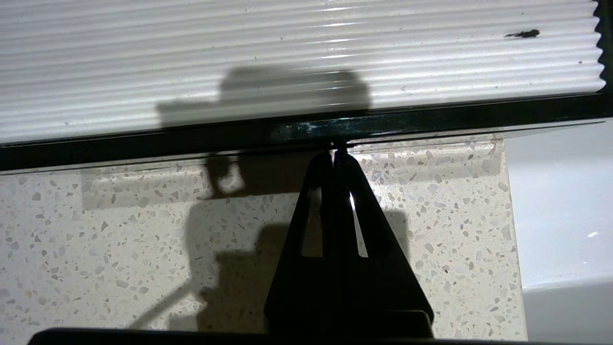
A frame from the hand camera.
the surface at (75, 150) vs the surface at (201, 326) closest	surface at (75, 150)
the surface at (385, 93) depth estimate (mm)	101
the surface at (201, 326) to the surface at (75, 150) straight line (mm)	110
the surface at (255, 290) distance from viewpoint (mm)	165
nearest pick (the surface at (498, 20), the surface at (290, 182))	surface at (498, 20)
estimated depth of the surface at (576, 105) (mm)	99
